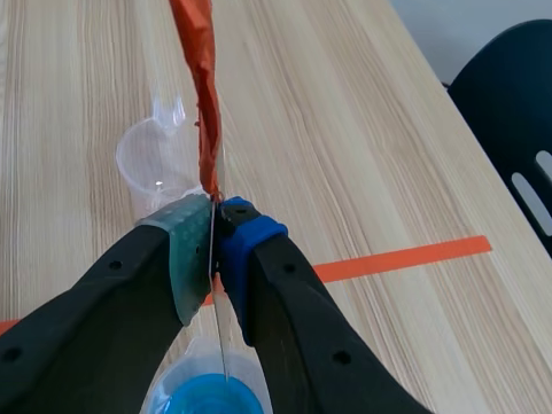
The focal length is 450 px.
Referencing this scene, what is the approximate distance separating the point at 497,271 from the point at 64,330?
19.42 inches

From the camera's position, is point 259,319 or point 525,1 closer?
point 259,319

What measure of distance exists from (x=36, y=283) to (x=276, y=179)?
265 mm

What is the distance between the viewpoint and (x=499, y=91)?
0.679 m

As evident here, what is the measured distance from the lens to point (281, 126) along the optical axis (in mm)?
551

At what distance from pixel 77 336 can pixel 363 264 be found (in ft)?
1.361

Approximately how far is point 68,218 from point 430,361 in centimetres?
37.9

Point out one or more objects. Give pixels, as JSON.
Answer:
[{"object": "orange ribbon", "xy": [196, 70]}]

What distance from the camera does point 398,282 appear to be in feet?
1.503

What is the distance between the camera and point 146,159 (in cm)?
43.2

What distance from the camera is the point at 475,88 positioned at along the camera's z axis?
70.5cm

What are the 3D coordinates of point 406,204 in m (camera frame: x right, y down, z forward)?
(0.147, -0.003, 0.512)

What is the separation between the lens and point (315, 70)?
0.614 m

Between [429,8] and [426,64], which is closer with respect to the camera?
[426,64]

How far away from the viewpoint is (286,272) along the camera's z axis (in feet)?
0.298

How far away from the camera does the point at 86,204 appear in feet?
1.504

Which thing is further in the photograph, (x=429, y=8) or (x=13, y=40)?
(x=429, y=8)

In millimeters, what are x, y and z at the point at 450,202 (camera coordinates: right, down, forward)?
(200, -5, 522)
